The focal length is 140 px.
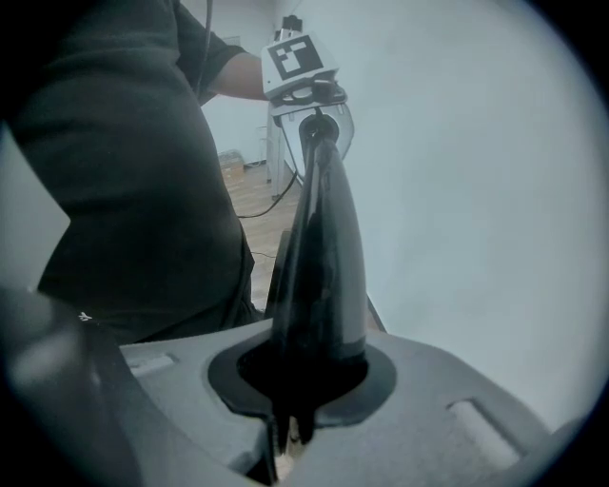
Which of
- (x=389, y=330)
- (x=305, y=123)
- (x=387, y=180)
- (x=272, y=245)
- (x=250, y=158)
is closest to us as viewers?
(x=305, y=123)

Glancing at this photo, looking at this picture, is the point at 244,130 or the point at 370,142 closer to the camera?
the point at 370,142

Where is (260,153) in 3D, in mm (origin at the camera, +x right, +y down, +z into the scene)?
(-815, -1624, 2207)

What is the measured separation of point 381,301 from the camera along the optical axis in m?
0.822

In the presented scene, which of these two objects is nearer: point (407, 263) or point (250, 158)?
point (407, 263)

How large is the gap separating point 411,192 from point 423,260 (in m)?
0.271

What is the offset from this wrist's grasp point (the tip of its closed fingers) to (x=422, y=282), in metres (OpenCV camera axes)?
(0.498, 0.105, 0.389)

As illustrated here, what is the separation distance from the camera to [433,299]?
449 millimetres

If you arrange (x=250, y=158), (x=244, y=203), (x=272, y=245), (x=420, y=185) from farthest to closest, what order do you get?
(x=250, y=158) → (x=244, y=203) → (x=272, y=245) → (x=420, y=185)

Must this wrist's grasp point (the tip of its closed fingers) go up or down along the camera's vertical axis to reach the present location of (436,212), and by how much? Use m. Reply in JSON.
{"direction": "up", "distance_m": 0.165}

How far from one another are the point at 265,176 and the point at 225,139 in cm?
101.5

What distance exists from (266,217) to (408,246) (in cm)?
135.1

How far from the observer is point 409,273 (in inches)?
22.24

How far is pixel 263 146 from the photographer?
2.126 m

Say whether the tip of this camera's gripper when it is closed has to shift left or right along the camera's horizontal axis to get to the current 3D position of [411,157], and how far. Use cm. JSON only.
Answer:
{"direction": "right", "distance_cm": 39.3}

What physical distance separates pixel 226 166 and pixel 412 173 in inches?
98.17

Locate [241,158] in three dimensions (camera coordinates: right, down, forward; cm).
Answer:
(-110.3, -147.7, 208.0)

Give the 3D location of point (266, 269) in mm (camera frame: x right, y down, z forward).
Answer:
(-329, 202, 1157)

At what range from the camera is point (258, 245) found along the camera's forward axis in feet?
4.263

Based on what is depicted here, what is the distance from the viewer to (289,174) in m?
2.047

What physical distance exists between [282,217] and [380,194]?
1.090 m

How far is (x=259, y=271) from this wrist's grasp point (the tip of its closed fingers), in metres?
1.120

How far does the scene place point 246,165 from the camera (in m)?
2.297

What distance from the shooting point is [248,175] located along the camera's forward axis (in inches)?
83.72

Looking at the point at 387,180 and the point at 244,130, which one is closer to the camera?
the point at 387,180

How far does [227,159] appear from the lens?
1.965 m

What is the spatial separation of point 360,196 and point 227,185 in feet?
6.780
